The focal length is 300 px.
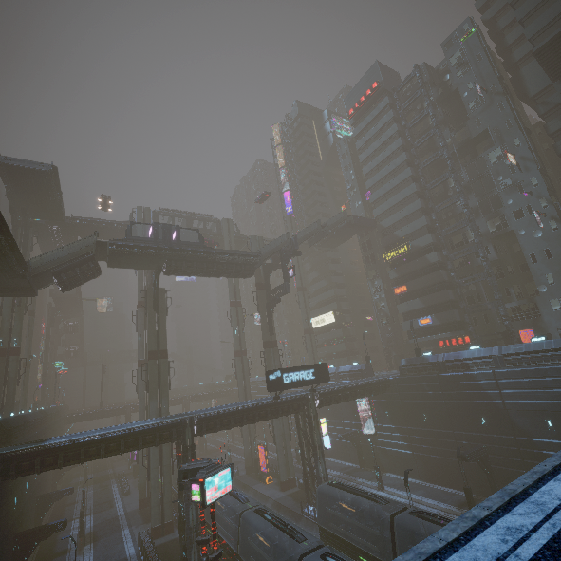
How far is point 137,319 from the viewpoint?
46.7 meters

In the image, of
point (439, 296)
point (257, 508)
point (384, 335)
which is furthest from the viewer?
point (384, 335)

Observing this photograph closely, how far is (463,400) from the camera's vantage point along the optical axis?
32769 mm

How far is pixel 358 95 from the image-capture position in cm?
6045

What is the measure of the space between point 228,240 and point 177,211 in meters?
11.7

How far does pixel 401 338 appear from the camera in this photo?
176ft

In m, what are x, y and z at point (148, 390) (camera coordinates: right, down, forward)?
(-15.38, 12.81, 35.18)

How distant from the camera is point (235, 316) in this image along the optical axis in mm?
54854

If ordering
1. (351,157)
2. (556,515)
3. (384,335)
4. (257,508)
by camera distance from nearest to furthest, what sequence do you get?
(556,515) < (257,508) < (384,335) < (351,157)

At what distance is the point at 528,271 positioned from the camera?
4243 centimetres

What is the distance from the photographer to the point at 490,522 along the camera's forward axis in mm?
4703

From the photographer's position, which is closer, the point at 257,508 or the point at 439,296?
the point at 257,508

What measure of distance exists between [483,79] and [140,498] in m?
74.5

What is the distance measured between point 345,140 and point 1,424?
69.3 m

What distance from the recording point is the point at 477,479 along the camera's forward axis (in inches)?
1234

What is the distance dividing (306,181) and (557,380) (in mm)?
64316

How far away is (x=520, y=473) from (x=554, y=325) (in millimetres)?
18047

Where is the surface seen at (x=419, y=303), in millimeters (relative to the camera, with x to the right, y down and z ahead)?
(21708, 3538, 47903)

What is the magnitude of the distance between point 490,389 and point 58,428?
224 feet

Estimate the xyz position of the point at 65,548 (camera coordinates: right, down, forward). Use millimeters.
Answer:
(-22945, 28481, 31996)

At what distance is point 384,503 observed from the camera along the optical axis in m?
21.1

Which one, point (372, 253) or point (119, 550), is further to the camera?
point (372, 253)

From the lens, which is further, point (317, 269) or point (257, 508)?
point (317, 269)
